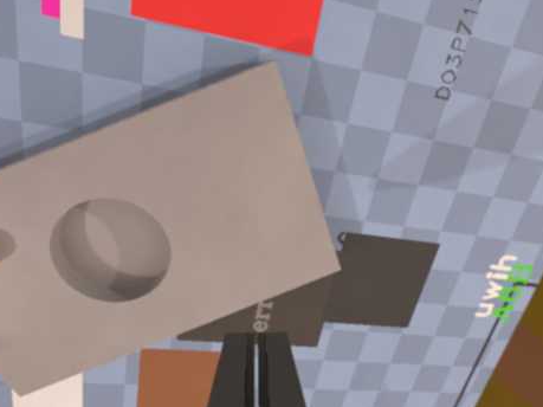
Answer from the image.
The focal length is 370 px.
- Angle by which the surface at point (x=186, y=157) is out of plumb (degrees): 90 degrees
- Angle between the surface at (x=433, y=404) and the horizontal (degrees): 0 degrees
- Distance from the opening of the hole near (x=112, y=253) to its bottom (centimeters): 0.9 cm
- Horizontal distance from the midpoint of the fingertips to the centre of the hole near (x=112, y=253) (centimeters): 4.3 cm
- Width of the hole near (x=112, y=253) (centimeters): 3.7 cm
